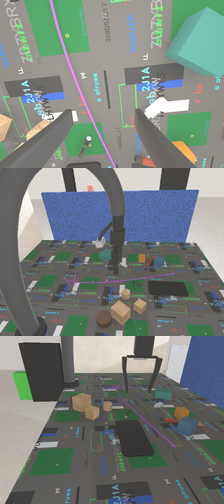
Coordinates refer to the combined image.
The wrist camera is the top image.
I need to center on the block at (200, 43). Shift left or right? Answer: right
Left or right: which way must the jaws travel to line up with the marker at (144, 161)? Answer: right
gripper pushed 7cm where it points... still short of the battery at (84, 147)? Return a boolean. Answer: false
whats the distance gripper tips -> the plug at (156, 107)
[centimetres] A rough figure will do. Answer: 9cm
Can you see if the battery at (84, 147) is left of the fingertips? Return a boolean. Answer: true
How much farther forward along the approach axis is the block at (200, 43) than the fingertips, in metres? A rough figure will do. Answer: 0.02m
